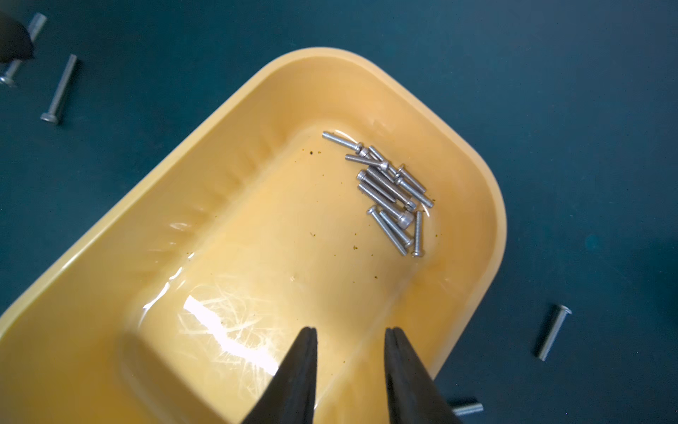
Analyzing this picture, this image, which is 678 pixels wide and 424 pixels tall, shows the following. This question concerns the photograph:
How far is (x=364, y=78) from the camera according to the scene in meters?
0.161

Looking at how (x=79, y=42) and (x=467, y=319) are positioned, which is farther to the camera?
(x=79, y=42)

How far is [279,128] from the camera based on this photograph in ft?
0.568

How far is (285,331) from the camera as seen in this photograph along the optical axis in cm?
17.2

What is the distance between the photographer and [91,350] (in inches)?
5.75

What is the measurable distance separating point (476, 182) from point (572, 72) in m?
0.210

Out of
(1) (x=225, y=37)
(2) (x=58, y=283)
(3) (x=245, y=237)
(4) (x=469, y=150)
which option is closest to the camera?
(2) (x=58, y=283)

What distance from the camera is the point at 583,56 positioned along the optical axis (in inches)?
10.01

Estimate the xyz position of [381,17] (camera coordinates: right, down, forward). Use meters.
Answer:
(0.041, -0.180, 0.238)

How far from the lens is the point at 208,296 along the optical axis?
0.171m

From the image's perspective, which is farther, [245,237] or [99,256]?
[245,237]

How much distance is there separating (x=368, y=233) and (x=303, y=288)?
64 mm

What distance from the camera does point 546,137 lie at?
228 mm

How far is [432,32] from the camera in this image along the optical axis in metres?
0.240

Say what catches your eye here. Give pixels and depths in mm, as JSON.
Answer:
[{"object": "box", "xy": [283, 212], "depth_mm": 189}]

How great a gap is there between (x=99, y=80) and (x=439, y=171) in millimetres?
286

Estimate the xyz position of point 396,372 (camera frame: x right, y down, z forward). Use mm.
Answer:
(17, 47, 74)

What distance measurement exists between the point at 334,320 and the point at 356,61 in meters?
0.169
